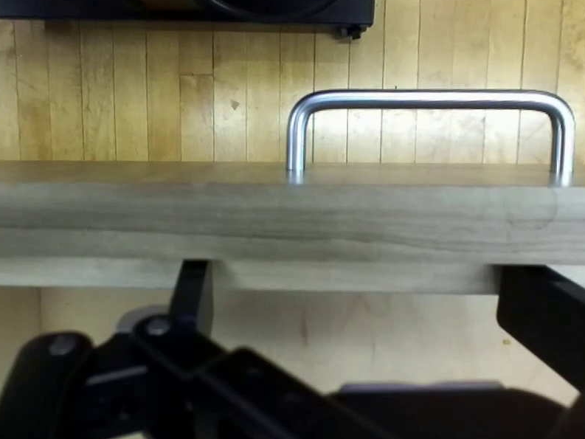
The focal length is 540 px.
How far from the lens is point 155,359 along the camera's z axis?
0.333 ft

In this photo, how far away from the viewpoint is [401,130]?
37.07 inches

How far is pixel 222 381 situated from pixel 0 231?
0.278 ft

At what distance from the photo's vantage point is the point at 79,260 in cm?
15.2

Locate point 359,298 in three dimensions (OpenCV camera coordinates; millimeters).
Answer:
(31, 36, 252)

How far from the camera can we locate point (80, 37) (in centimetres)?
90.8

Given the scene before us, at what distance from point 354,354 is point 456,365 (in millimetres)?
47

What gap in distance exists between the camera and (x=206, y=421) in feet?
0.305

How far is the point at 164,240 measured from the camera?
0.139 m

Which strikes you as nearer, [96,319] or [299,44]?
[96,319]

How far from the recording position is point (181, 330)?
0.361 feet

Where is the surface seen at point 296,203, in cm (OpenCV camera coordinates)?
(0.1, -0.4, 13.7)

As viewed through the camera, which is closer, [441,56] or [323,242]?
[323,242]

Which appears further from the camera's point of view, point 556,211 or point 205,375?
point 556,211

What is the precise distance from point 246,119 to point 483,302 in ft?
2.404

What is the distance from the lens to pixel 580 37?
927mm

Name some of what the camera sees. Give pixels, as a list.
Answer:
- metal bar handle (429, 99)

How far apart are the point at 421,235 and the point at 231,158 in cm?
82.3
